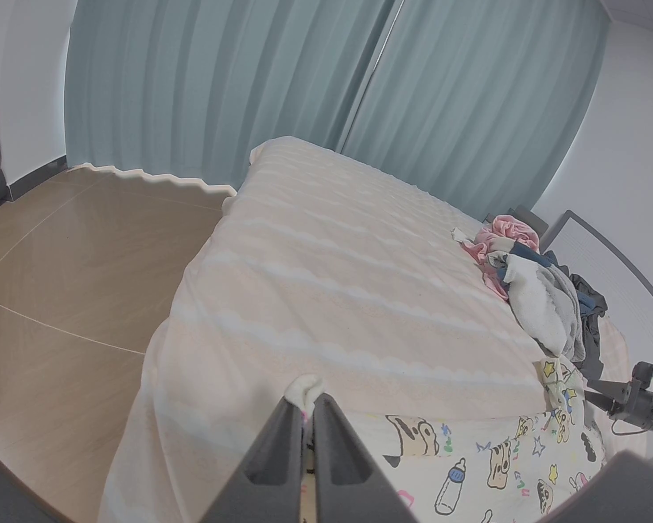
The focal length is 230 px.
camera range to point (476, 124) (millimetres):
1141
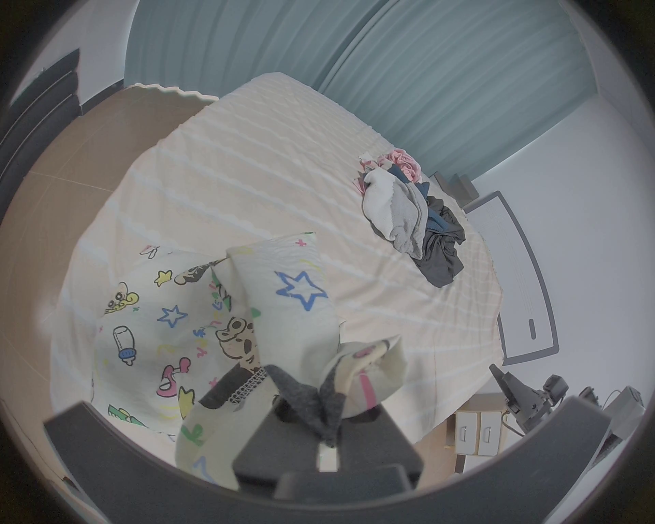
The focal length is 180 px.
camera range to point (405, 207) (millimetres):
442
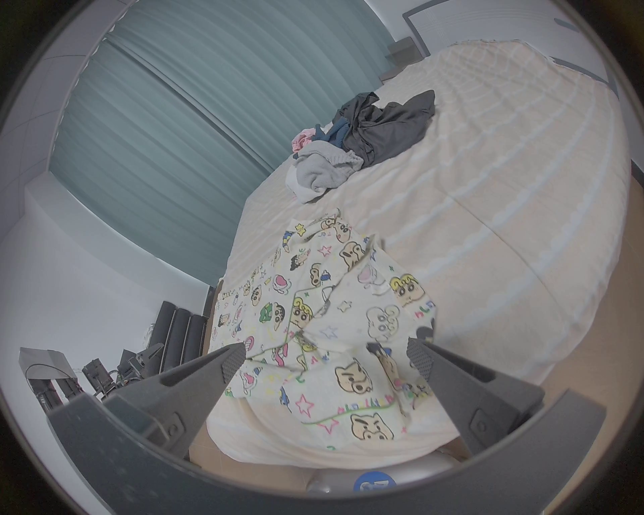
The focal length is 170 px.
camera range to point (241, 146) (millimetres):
1220
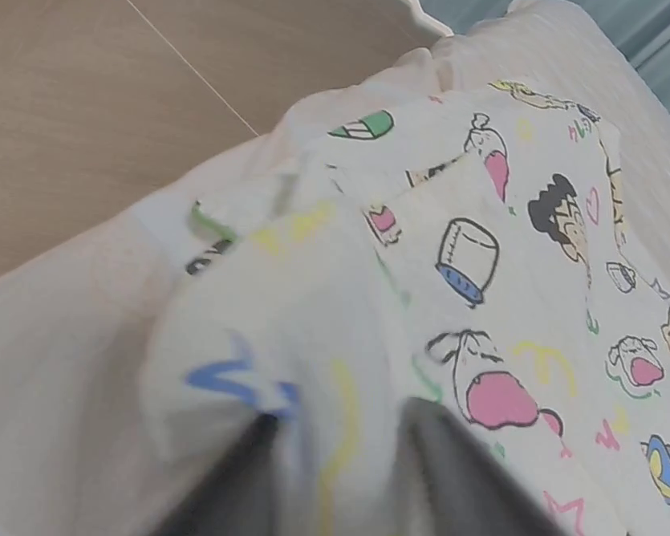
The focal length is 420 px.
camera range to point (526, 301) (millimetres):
158
